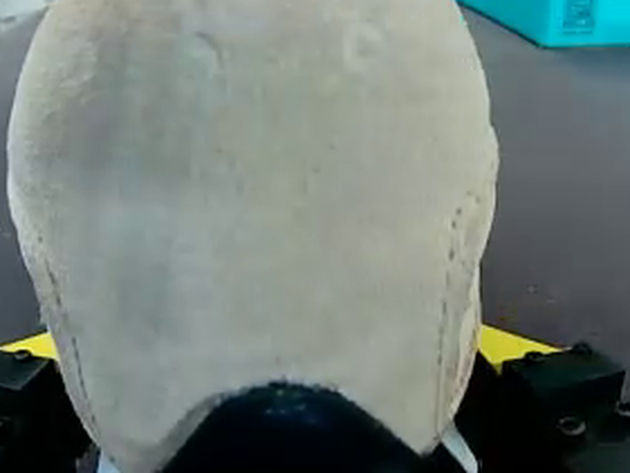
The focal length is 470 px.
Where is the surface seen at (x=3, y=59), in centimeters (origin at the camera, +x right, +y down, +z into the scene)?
(-36.9, -19.6, 44.0)

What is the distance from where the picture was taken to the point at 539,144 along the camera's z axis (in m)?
0.232

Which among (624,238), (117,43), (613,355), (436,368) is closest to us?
(117,43)

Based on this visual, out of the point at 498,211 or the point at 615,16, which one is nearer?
the point at 498,211

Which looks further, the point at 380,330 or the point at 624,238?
the point at 624,238

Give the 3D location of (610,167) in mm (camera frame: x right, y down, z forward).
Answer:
(156, -29, 211)

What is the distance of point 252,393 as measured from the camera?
58 mm

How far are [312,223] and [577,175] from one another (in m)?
0.202

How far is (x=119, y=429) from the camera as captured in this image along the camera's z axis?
6.3cm

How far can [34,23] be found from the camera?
596 millimetres

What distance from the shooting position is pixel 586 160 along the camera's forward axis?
217mm

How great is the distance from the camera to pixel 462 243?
0.063 m

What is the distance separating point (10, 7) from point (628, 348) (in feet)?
3.783

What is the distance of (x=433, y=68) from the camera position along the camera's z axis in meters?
0.054

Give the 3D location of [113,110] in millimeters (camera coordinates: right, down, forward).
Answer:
(-23, -14, 50)

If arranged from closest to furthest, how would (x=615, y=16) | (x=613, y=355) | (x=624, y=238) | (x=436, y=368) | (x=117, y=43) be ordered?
(x=117, y=43) < (x=436, y=368) < (x=613, y=355) < (x=624, y=238) < (x=615, y=16)

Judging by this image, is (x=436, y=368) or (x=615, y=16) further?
(x=615, y=16)

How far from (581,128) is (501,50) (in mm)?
145

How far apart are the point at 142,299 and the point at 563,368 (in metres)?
0.072

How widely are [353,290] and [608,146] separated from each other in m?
0.239

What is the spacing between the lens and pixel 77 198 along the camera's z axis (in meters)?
0.053

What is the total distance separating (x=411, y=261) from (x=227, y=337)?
2.5cm

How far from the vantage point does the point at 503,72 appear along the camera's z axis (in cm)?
31.3
